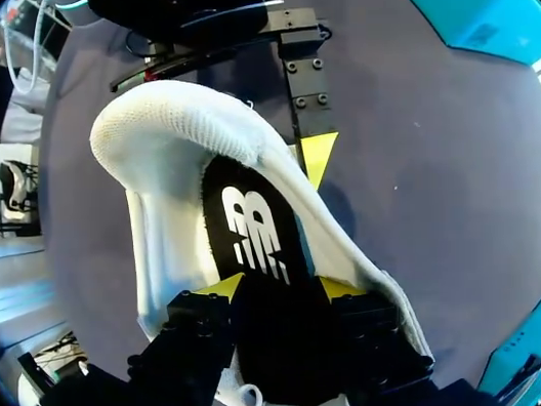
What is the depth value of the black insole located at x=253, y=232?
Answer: 0.11 m
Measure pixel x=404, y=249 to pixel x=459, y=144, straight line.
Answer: 0.11 m
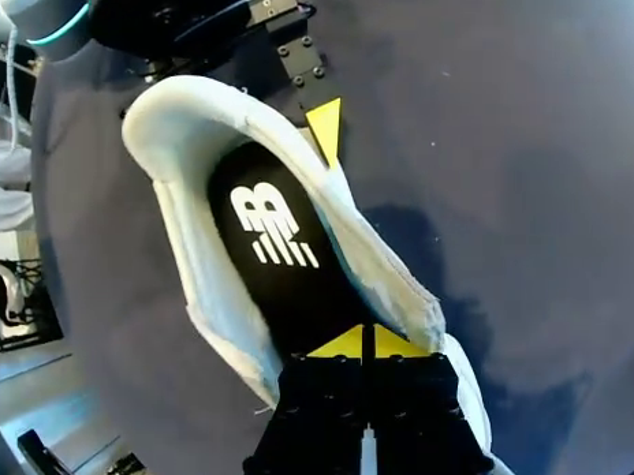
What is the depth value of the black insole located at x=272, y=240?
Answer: 0.12 m
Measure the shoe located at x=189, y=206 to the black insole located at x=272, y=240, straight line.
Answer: 0.04 m
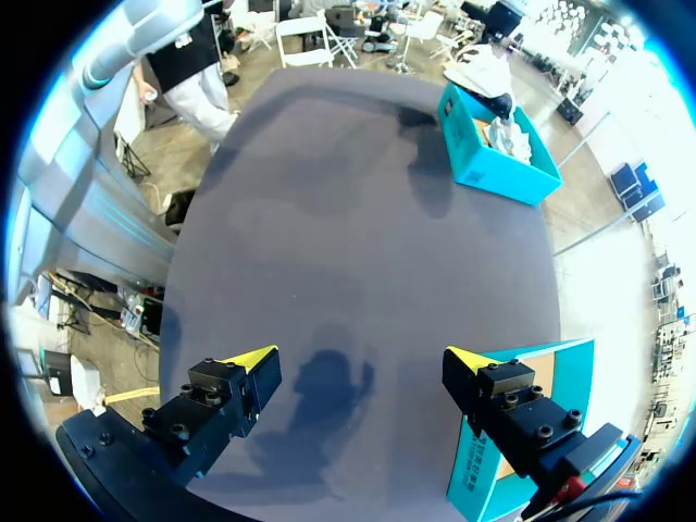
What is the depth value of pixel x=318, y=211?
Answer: 0.45 m
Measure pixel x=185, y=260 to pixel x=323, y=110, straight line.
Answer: 0.55 m
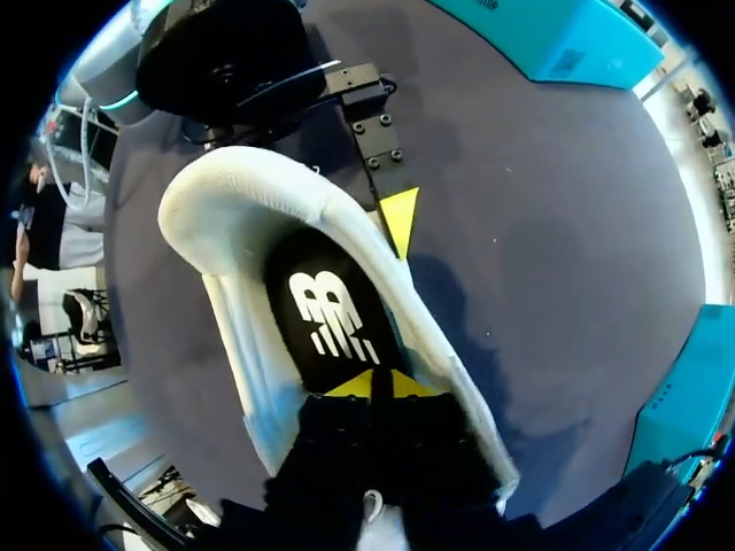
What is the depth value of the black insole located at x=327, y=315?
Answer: 0.11 m
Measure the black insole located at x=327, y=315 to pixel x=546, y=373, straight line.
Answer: 0.17 m
